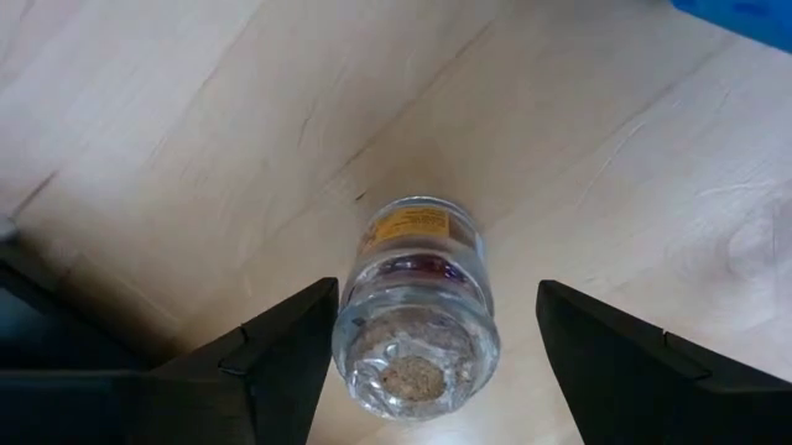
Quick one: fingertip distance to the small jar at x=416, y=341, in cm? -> The fingertips are 3 centimetres from the small jar at x=416, y=341.
